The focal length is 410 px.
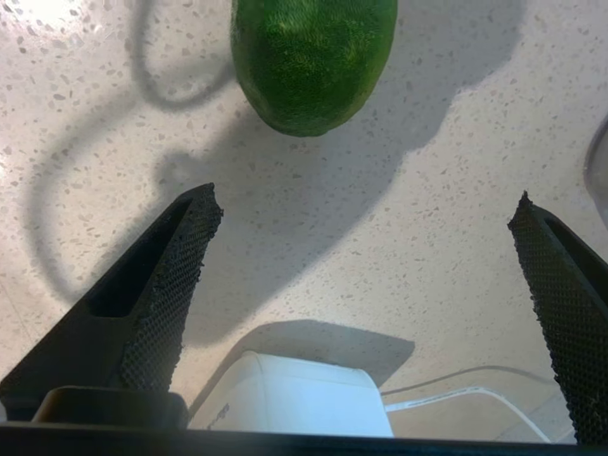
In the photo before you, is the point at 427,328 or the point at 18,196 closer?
the point at 18,196

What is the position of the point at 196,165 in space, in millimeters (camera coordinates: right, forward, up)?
(-55, 213, 32)

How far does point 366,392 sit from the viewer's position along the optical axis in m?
0.309

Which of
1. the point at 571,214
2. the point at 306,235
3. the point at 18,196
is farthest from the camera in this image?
the point at 571,214

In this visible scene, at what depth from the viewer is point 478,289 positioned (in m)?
0.338

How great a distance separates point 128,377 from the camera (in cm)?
7.6

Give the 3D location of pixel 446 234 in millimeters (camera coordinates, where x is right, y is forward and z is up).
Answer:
(101, 288, -5)

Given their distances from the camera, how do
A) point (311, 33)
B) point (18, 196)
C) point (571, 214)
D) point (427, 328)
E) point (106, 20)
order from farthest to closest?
1. point (427, 328)
2. point (571, 214)
3. point (18, 196)
4. point (106, 20)
5. point (311, 33)

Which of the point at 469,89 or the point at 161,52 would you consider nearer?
the point at 161,52

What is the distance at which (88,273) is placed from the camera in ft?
0.775

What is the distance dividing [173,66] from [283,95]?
0.064m

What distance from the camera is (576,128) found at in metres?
0.262

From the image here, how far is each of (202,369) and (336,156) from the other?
193mm

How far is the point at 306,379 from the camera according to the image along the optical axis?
0.971ft

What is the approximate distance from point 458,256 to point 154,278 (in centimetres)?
26.3

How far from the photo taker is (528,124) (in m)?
0.249

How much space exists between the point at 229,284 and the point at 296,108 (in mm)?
145

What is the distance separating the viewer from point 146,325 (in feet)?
0.276

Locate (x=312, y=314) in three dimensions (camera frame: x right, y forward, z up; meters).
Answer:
(0.006, 0.304, -0.064)

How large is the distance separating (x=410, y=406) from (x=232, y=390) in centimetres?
22.7

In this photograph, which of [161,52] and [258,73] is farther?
[161,52]

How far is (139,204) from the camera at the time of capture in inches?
8.59

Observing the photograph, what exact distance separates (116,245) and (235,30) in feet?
0.453
